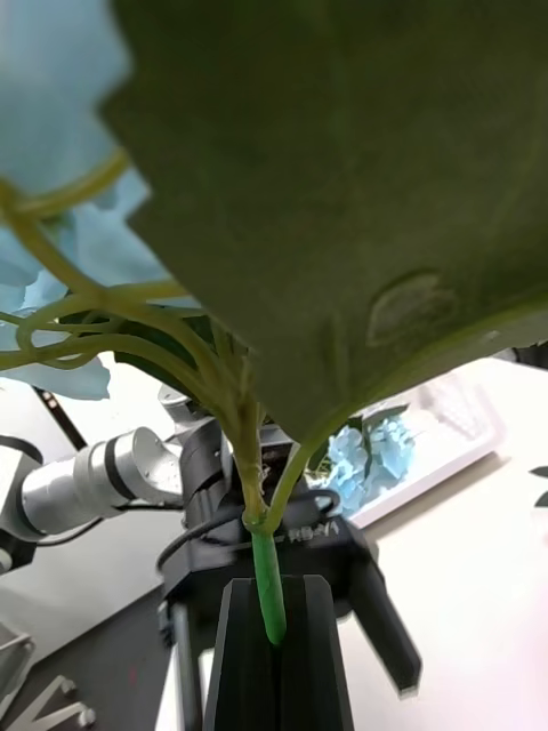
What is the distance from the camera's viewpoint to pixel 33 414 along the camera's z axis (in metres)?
2.208

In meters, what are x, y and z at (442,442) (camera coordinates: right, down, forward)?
(0.280, 0.122, 0.720)

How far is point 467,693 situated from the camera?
36.5 cm

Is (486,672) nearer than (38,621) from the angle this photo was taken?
Yes

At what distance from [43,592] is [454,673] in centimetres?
291.1

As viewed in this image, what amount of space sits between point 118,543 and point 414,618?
249.4 centimetres

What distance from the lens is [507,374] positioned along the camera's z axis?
0.802 meters

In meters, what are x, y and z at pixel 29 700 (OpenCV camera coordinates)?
(-1.300, 1.815, 2.415)

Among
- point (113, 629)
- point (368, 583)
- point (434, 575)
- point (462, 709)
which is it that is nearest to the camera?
point (368, 583)

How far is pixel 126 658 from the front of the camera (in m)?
2.210

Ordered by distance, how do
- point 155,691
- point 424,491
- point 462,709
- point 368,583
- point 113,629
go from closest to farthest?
point 368,583 < point 462,709 < point 424,491 < point 155,691 < point 113,629

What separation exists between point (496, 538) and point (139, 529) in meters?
2.442

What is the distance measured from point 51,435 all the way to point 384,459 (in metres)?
2.062

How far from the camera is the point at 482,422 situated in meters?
0.621

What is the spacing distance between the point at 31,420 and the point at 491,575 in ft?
7.408

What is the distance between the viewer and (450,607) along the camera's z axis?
0.446 m

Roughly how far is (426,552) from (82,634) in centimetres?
291.8

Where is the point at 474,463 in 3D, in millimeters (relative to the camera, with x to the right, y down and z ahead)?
(291, 136, 631)

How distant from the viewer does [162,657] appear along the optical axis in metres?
2.034

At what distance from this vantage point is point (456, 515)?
1.836 feet

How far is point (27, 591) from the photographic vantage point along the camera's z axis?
8.634ft

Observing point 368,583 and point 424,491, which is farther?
point 424,491
